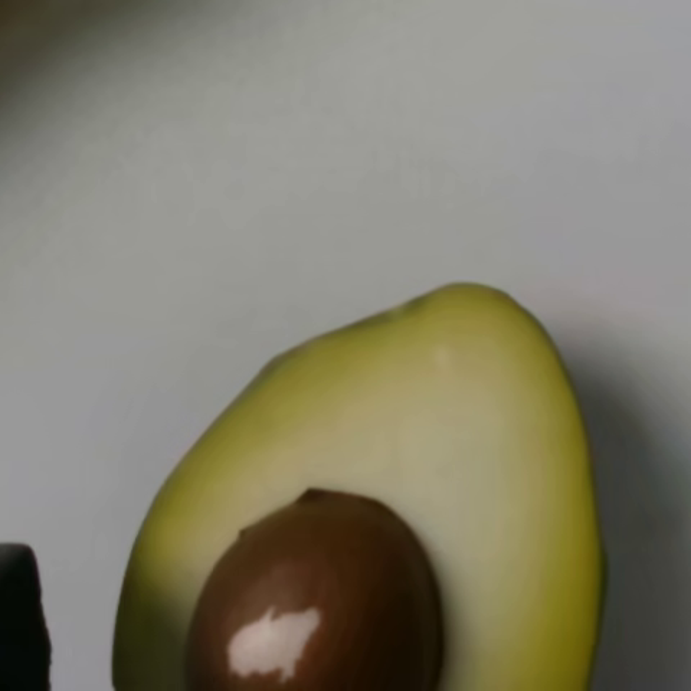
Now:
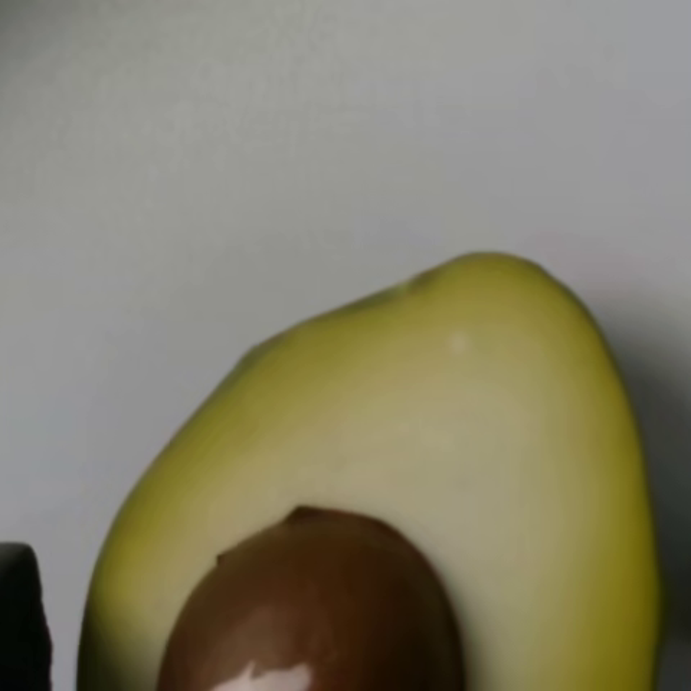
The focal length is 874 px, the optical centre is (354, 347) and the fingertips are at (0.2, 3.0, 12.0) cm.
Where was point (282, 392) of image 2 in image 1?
[297, 395]
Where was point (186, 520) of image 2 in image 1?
[214, 501]
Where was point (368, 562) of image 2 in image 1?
[366, 532]
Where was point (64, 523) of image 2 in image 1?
[93, 511]
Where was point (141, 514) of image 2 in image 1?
[175, 495]
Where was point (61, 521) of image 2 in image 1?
[90, 510]
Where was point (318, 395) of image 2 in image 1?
[327, 398]
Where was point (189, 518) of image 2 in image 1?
[216, 500]
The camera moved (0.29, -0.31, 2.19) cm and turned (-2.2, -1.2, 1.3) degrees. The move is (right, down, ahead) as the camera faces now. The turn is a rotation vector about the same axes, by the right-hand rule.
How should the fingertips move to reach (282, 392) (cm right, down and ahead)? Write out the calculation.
Match in image 1: (297, 395)
Lens distortion: small
With the camera's turn undone = (297, 395) rotated by (2.2, 1.2, -1.3) degrees = (316, 362)
Parallax in x = 316 - 282 = 34 px
Pixels from centre = 316 - 354 = -38 px
Depth = (focal length · move right - pixels from centre · move ahead) / parallax = (874 · 0.29 - (-38) · 2.19) / 34 = (253.46 - (-83.22)) / 34 = 336.68 / 34 = 9.9 cm
Right of the camera = (x - centre x) · depth / focal length = (282 - 354) · 9.9 / 874 = -0.8 cm
Down from the camera = (y - centre y) · depth / focal length = (392 - 347) · 9.9 / 874 = 0.5 cm
Offset = (right, down, depth) - fingertips = (-0.8, 0.5, 9.9) - (0.2, 3.0, 12.0) = (-1.0, -2.5, -2.1) cm
Between the fingers? no
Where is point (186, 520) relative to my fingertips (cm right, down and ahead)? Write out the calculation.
Match in image 1: (214, 501)
Lens distortion: small
With the camera's turn undone = (214, 501) rotated by (2.2, 1.2, -1.3) degrees = (237, 469)
Parallax in x = 237 - 186 = 51 px
Pixels from centre = 237 - 354 = -117 px
Depth = (focal length · move right - pixels from centre · move ahead) / parallax = (874 · 0.29 - (-117) · 2.19) / 51 = (253.46 - (-256.23)) / 51 = 509.69 / 51 = 10.0 cm
Right of the camera = (x - centre x) · depth / focal length = (186 - 354) · 10.0 / 874 = -1.9 cm
Down from the camera = (y - centre y) · depth / focal length = (520 - 347) · 10.0 / 874 = 2.0 cm
Offset = (right, down, depth) - fingertips = (-1.9, 2.0, 10.0) - (0.2, 3.0, 12.0) = (-2.1, -1.0, -2.0) cm
Between the fingers? maybe
